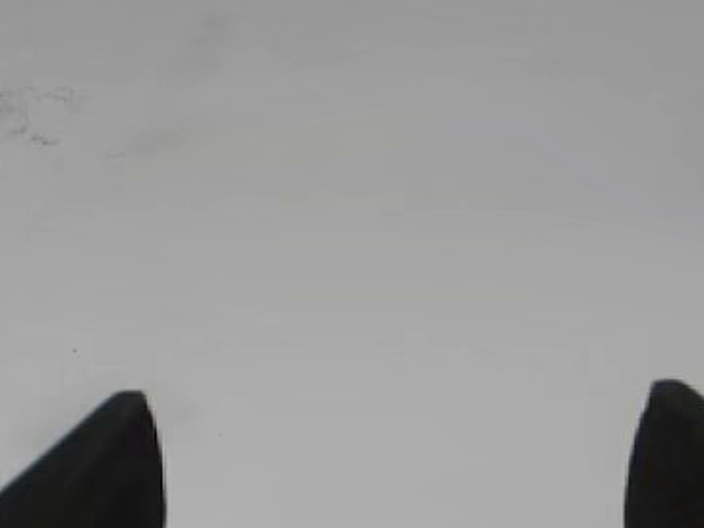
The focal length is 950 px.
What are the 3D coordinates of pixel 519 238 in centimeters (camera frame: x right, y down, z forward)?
(7.3, -1.1, 40.8)

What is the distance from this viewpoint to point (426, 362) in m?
0.376

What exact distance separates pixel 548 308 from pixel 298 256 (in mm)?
108

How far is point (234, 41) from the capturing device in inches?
19.39

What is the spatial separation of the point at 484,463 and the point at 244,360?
4.08 inches

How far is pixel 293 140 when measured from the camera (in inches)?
17.73

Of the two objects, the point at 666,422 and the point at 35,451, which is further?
the point at 35,451

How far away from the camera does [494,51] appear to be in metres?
0.478

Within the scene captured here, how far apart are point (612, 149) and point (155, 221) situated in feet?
0.689

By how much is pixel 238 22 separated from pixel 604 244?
0.745ft

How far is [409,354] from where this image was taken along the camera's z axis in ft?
1.240

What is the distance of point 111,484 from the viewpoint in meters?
0.100

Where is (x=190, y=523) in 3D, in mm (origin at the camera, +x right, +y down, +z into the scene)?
(-57, 92, 343)

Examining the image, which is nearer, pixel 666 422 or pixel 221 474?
pixel 666 422

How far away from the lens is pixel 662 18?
485 mm

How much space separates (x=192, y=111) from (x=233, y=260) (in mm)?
94

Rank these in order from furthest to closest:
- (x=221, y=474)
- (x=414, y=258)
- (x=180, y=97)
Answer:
(x=180, y=97) → (x=414, y=258) → (x=221, y=474)

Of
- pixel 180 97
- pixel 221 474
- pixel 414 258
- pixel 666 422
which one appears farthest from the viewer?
pixel 180 97

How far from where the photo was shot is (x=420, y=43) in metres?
0.485

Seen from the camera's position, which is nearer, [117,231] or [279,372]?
[279,372]

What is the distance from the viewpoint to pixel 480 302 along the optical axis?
0.390m

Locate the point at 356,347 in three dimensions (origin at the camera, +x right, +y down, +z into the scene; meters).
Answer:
(0.002, 0.034, 0.382)

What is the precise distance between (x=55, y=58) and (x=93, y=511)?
435 millimetres
